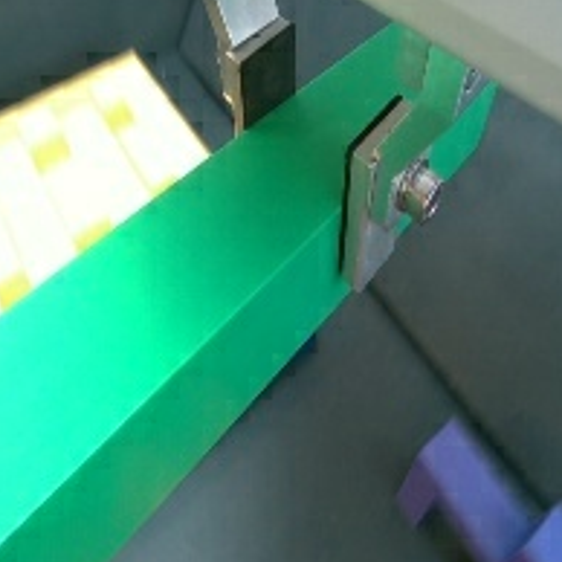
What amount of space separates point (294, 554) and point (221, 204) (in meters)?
0.235

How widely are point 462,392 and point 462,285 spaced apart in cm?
6.5

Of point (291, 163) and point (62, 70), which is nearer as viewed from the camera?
point (291, 163)

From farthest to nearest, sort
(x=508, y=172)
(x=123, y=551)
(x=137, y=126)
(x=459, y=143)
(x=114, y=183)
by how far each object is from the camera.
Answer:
(x=137, y=126) → (x=114, y=183) → (x=508, y=172) → (x=123, y=551) → (x=459, y=143)

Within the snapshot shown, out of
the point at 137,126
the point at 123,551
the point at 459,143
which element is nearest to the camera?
the point at 459,143

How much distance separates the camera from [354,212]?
0.133m

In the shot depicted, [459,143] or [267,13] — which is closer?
[267,13]

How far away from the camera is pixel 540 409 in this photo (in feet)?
1.071

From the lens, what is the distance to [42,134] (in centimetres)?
42.9

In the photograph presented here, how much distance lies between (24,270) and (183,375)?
0.984 feet

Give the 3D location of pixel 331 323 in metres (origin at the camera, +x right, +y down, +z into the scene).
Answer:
(0.045, 0.028, 0.401)

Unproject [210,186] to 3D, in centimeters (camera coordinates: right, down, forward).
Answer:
(-2.2, -2.2, 14.3)

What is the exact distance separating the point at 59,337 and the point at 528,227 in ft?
1.080

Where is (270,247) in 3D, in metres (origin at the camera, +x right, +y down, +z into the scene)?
(-0.003, -0.007, 0.128)

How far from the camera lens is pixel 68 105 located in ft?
1.475

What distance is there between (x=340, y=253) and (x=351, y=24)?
0.339 metres

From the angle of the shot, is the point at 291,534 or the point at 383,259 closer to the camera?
the point at 383,259

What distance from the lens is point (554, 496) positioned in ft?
1.049

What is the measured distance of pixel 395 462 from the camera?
34.2 cm

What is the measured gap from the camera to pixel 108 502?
110mm

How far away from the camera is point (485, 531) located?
0.255 m

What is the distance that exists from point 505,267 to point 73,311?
1.050ft

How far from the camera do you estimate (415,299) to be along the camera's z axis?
38.7 cm
